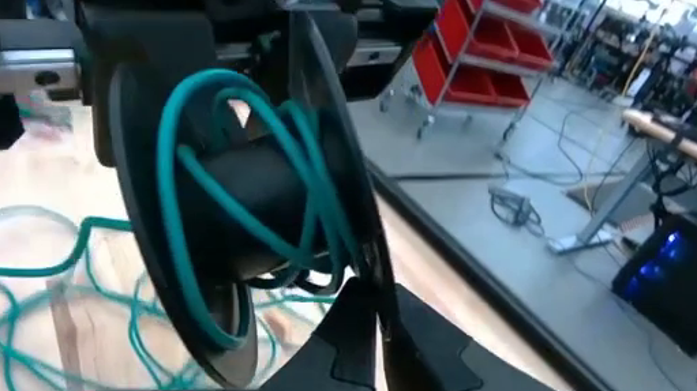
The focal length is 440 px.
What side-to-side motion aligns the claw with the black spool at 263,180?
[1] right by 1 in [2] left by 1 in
[2]
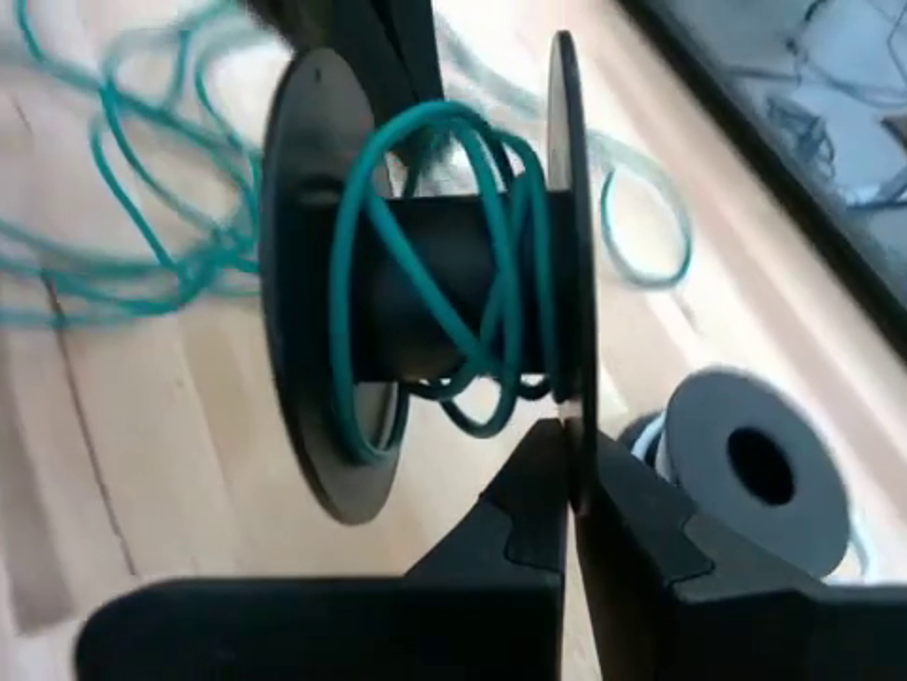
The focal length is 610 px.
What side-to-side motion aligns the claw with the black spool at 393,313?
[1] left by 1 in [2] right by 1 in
[1]
